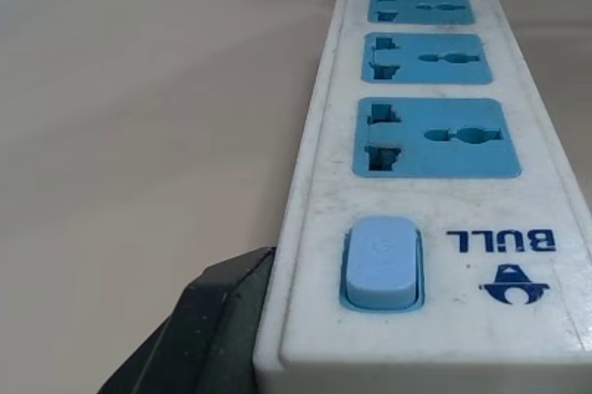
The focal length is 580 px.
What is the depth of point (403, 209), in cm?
10.4
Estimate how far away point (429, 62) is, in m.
0.158
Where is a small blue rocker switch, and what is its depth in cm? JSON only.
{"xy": [381, 263], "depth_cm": 8.8}
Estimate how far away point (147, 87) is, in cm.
22.5
